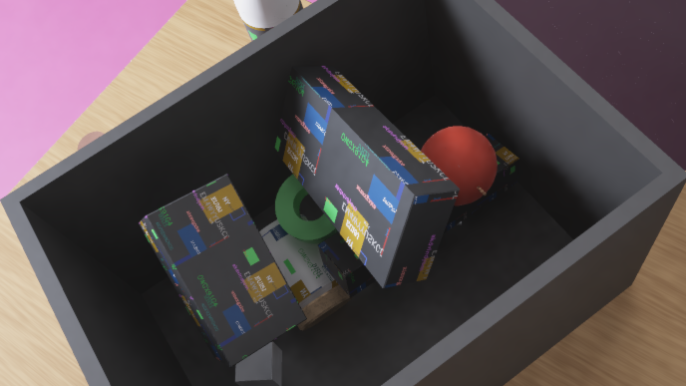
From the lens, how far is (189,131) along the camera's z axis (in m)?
0.606

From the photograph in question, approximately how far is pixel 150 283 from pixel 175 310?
4.0 cm

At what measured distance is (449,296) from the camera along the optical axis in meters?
0.686

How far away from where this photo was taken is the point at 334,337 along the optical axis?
2.261 ft

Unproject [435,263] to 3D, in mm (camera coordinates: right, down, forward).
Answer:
(91, 69, 704)

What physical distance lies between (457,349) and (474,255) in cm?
26.3

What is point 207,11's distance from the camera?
2.987 feet

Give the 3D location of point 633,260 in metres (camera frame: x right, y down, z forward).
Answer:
(0.237, 0.055, 0.577)

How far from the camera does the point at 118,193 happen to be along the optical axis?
0.612 meters

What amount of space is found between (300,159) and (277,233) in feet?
0.273

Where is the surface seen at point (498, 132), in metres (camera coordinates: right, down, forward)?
(0.151, -0.059, 0.693)

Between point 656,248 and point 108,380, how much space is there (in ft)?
1.628

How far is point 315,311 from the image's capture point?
64.4cm

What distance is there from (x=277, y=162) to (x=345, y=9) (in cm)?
17.7

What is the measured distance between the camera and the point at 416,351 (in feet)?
2.194

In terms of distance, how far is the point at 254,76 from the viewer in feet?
1.975

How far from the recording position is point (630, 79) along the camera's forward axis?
1197 millimetres
